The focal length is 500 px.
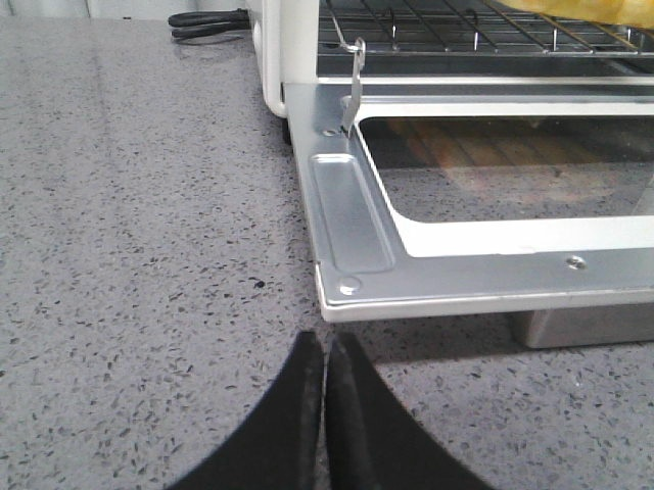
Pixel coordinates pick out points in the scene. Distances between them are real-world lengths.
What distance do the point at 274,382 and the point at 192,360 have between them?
0.082 meters

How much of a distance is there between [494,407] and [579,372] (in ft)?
0.115

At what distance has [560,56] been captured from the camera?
0.324 meters

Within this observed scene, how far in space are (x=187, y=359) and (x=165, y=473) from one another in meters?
0.036

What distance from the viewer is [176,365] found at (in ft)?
0.519

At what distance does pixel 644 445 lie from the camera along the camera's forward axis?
0.470 ft

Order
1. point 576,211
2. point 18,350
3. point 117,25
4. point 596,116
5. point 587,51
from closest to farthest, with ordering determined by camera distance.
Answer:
point 18,350 → point 576,211 → point 596,116 → point 587,51 → point 117,25

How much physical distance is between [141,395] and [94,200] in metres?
0.116

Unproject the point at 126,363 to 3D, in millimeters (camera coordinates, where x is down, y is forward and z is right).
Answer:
(44, 158, -63)

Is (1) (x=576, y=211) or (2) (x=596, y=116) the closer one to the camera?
(1) (x=576, y=211)

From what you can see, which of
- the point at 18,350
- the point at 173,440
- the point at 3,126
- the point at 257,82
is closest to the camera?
the point at 173,440

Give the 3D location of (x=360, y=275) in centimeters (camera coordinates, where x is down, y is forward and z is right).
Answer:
(1.5, 14.5, 0.9)

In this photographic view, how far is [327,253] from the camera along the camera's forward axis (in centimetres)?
15.2

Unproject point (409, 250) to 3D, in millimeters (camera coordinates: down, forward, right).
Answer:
(9, 157, 25)

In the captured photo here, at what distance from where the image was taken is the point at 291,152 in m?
0.282

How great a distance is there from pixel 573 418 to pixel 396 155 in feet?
0.554

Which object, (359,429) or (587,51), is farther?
(587,51)

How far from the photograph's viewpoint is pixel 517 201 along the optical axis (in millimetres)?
249

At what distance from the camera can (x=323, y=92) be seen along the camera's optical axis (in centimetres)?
25.6

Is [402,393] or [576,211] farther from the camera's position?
[576,211]

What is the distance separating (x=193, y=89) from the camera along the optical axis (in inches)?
13.94

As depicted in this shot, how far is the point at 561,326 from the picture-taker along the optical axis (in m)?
0.163

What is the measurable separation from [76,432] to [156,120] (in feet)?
0.690
